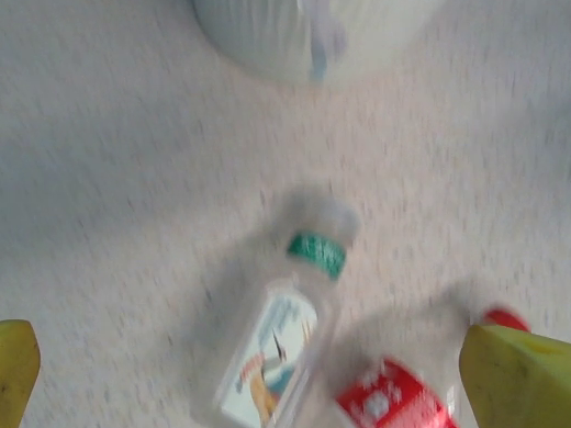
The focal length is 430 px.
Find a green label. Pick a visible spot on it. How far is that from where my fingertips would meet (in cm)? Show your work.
Where the fingertips would meet: at (247, 346), depth ≈ 9.3 cm
Green label: at (315, 249), depth ≈ 27.7 cm
Ahead = object depth − fingertip depth = 27.7 − 9.3 = 18.4 cm
Right of the fingertips ≈ 4.7 cm
Down from the fingertips ≈ 0.5 cm
Distance = √(ahead² + right² + down²) = √(18.4² + 4.7² + 0.5²) = 19.0 cm
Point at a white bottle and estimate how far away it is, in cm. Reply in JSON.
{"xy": [249, 397], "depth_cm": 23.5}
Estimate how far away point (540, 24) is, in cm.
40.6
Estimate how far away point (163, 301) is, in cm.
30.9
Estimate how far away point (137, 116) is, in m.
0.36
